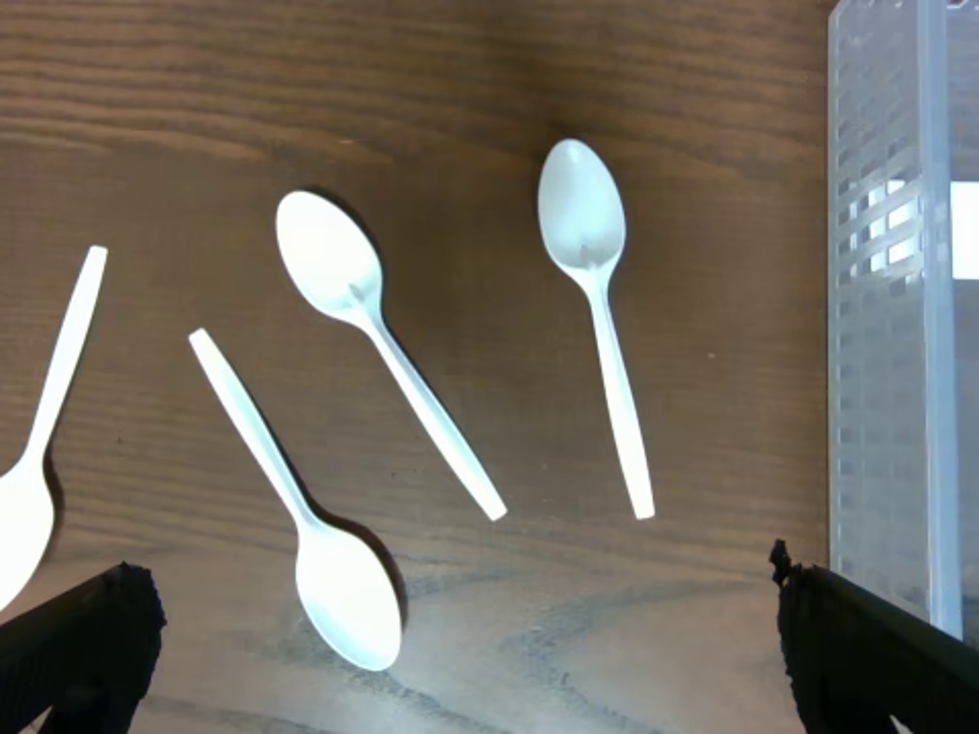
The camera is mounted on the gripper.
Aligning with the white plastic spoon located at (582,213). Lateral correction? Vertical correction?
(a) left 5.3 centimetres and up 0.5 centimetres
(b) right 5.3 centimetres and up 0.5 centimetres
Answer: (b) right 5.3 centimetres and up 0.5 centimetres
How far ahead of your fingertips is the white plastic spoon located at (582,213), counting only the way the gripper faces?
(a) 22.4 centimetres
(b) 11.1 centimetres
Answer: (a) 22.4 centimetres
